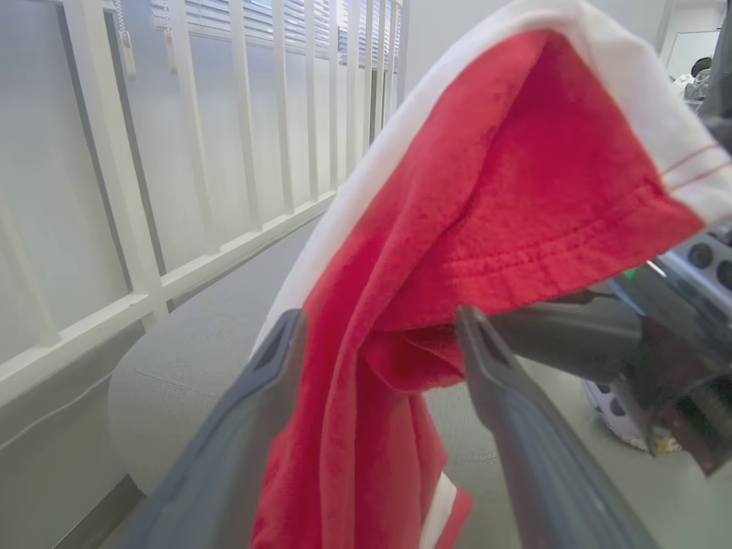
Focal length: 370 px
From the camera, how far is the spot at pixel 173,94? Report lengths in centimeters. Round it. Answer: 84 cm
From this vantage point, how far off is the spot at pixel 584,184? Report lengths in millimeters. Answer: 101 mm
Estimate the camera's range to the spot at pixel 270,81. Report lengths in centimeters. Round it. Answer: 115 cm
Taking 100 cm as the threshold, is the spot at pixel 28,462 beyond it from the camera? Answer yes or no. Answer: no
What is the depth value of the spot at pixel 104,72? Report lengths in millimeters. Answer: 574 mm
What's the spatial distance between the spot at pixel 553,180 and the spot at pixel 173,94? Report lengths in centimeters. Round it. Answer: 95 cm
